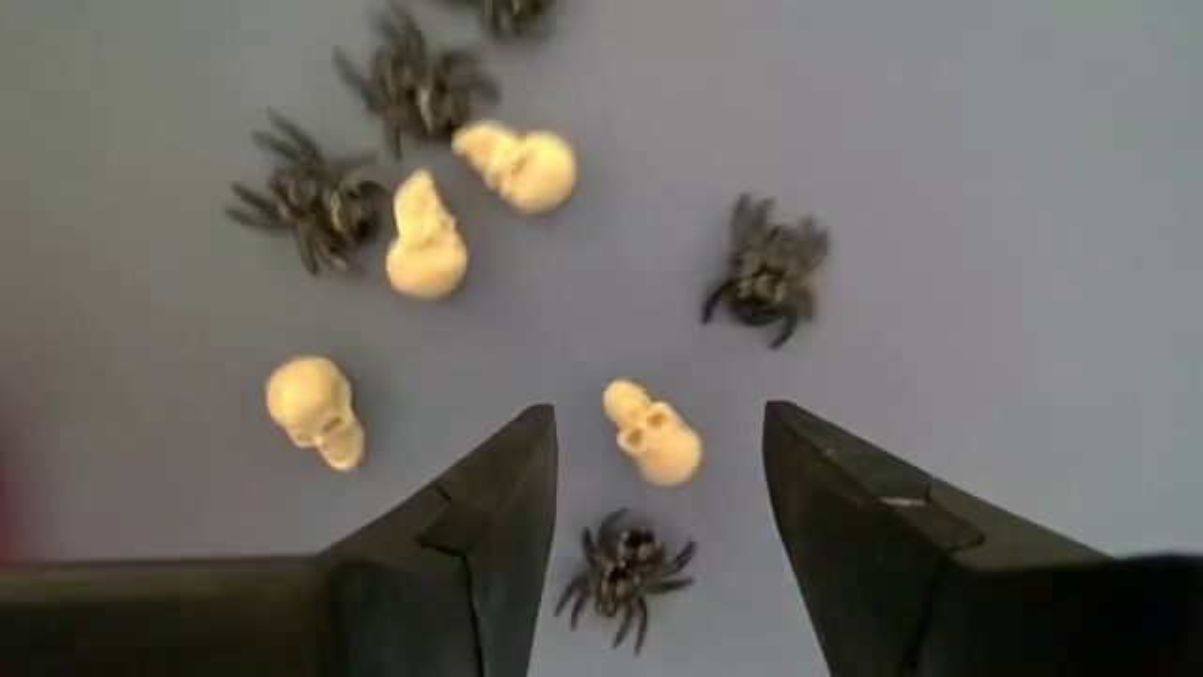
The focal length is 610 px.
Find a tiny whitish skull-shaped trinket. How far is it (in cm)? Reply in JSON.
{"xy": [311, 410], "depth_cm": 12.3}
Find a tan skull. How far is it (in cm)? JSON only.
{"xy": [427, 252], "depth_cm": 12.3}
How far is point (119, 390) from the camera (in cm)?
13.1
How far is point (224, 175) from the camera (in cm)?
12.9
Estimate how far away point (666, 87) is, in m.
0.135
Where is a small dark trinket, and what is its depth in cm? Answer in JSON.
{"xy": [779, 251], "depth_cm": 13.9}
